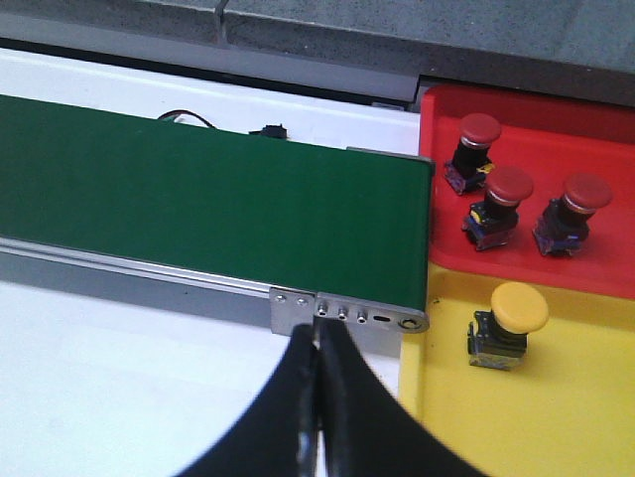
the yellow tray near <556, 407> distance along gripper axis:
0.201 meters
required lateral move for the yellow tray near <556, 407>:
right
